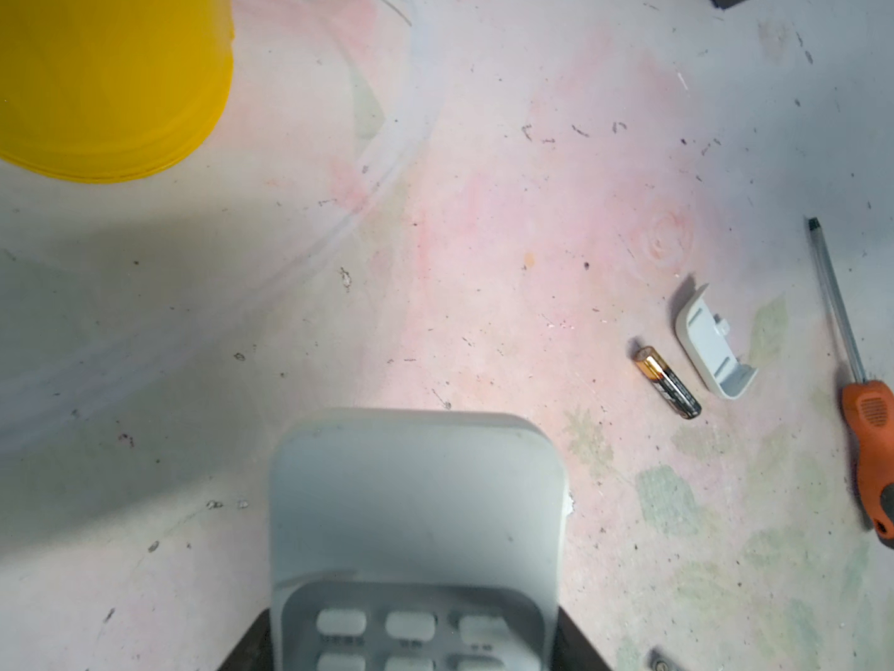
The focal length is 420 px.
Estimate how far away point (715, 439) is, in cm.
23.3
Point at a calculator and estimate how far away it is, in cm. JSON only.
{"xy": [417, 523], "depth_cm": 7.7}
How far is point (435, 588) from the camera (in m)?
0.079
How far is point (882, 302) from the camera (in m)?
0.292
